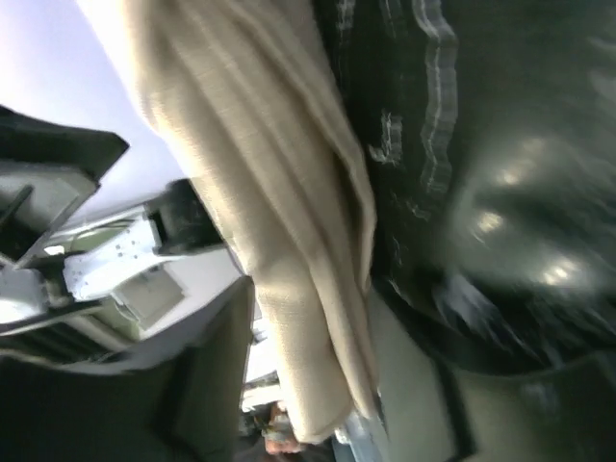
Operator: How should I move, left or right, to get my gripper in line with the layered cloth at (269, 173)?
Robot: Left.
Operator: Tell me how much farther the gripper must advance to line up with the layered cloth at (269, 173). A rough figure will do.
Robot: 0.01 meters.
